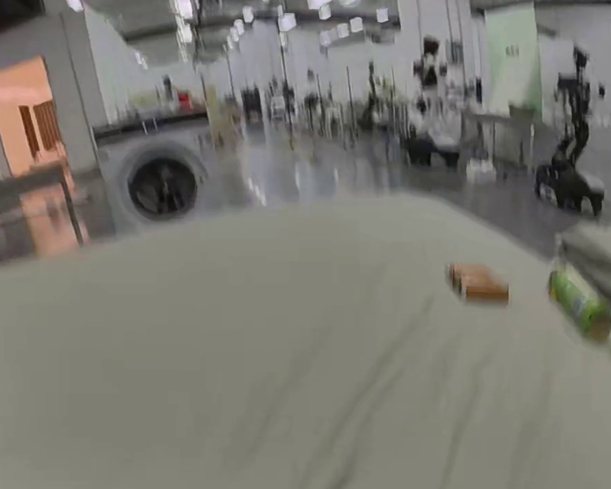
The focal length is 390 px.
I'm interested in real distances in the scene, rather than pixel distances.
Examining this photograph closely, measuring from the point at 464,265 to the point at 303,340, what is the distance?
34.1 cm

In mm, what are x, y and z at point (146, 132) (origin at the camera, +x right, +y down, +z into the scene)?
(-742, -589, 1806)

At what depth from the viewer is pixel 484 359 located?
16.53 inches

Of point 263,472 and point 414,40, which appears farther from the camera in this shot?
point 414,40

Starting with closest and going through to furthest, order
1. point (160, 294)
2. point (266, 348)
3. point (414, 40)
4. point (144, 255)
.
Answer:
point (266, 348)
point (160, 294)
point (144, 255)
point (414, 40)

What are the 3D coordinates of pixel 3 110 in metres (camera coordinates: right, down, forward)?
(-4.949, -2.767, 5.297)

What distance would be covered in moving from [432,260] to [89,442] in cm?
59.1

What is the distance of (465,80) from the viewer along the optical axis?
21.148ft

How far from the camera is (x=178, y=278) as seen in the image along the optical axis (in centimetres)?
62.6

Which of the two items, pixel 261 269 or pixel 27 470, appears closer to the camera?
pixel 27 470

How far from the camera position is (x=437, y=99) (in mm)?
4534

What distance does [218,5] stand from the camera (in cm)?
677.6

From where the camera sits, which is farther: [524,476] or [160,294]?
[160,294]

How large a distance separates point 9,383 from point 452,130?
5.558 metres

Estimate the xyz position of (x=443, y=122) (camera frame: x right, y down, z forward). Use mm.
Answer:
(1768, -1580, 4776)

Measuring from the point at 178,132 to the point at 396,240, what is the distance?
145.3 centimetres

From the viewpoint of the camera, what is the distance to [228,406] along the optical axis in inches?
13.73

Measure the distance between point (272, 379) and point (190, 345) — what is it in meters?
0.121

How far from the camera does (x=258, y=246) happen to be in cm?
73.7

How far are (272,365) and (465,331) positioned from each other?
25.1cm

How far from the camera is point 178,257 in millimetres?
711

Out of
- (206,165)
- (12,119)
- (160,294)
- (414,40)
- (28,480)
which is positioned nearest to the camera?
(28,480)

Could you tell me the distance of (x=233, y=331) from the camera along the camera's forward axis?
0.474m
